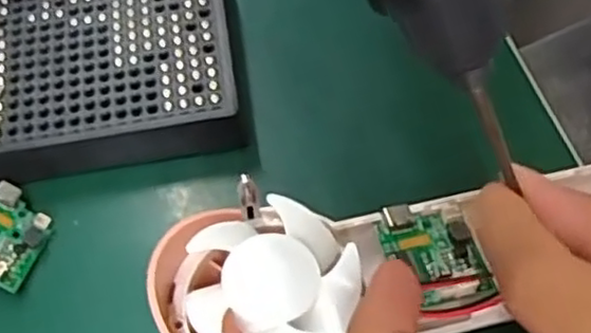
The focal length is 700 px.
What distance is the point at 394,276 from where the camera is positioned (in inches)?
6.76

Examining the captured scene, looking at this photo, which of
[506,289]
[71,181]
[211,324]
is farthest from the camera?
[71,181]

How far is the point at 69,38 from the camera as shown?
10.88 inches

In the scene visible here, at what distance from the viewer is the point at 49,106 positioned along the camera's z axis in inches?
10.35

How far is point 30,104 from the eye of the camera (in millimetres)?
263

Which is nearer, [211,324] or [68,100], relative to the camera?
[211,324]

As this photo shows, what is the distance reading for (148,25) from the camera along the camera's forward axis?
27.8cm

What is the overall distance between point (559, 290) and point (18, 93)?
0.680ft

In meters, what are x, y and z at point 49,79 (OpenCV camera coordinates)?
(-0.096, -0.034, 0.268)

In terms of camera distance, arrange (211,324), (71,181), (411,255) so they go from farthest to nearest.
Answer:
(71,181) > (411,255) > (211,324)

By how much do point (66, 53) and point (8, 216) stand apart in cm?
6.9

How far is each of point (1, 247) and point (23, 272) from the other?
0.012 m

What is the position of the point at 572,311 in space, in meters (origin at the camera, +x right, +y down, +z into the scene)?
(0.055, 0.029, 0.143)

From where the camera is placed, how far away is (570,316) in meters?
0.143

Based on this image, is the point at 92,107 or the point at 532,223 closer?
the point at 532,223

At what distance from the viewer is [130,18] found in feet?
0.917

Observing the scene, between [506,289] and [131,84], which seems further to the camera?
[131,84]

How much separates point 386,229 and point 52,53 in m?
0.151

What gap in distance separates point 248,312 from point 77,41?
147mm

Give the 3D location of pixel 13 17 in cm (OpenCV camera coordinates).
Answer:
(-11.6, -6.1, 28.3)

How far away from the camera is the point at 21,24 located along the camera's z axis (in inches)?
11.06

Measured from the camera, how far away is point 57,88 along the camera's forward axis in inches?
10.49

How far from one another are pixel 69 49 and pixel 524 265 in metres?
0.196
